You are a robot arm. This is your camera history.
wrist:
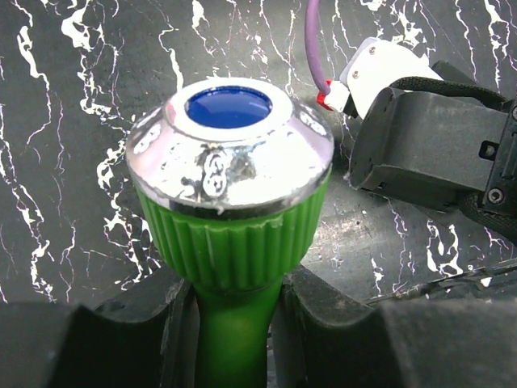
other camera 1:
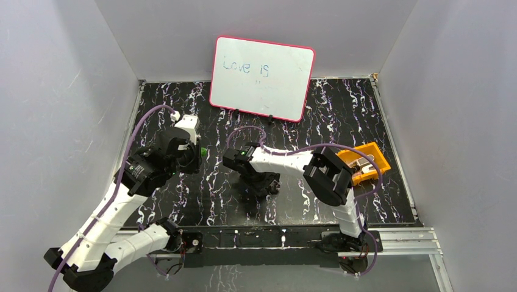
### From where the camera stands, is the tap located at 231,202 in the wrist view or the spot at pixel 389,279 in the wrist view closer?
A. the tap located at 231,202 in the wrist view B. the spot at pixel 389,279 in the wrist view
A

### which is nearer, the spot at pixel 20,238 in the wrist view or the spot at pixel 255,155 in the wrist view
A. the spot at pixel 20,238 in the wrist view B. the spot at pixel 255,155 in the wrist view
B

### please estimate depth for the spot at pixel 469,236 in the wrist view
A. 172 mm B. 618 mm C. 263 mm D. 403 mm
D

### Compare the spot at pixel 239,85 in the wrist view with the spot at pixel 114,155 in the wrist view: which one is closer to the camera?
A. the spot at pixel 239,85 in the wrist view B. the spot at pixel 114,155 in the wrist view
A

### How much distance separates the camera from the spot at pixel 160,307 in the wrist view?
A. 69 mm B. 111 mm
A

